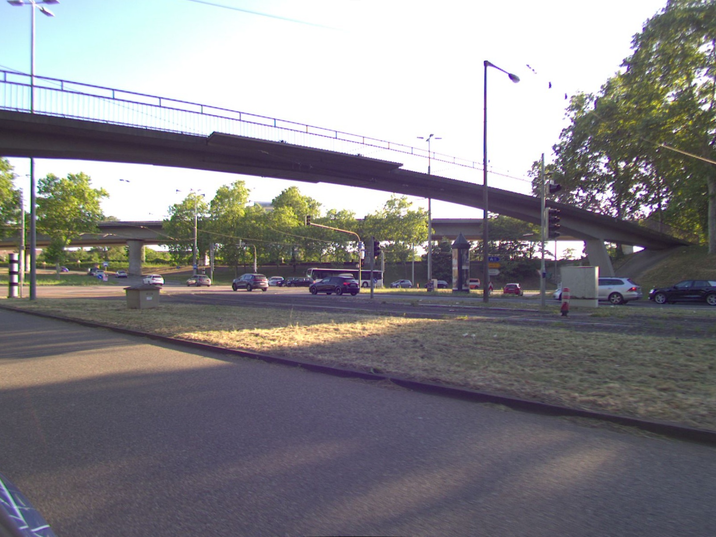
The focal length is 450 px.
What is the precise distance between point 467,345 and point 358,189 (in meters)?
16.2

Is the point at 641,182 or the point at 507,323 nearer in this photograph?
the point at 507,323

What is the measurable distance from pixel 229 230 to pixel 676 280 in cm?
6585

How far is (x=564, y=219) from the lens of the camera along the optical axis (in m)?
31.9

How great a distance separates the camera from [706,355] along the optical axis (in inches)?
280

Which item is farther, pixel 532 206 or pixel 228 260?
pixel 228 260

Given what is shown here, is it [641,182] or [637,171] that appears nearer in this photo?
[637,171]

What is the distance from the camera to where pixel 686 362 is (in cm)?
666

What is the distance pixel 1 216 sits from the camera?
201 feet

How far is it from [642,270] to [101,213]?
7262 centimetres

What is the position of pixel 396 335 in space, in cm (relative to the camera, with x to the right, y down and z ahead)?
(89, 151, 1037)

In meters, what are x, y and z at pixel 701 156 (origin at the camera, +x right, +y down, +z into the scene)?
(26.59, -8.40, 34.52)

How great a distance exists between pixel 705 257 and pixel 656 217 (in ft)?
63.5

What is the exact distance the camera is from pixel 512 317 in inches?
576

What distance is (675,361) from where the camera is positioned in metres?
6.84

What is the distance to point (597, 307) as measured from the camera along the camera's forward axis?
50.4 ft

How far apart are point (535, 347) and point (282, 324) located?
683 centimetres

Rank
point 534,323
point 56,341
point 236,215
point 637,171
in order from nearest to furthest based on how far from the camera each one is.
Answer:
point 56,341, point 534,323, point 637,171, point 236,215

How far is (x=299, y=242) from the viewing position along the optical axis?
79.6 meters

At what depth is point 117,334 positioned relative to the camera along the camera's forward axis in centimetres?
1069

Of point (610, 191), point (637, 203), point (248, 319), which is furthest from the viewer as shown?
point (637, 203)

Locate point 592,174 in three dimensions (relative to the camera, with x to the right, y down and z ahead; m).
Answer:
(23.99, -9.31, 45.56)

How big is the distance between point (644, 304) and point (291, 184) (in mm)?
19416
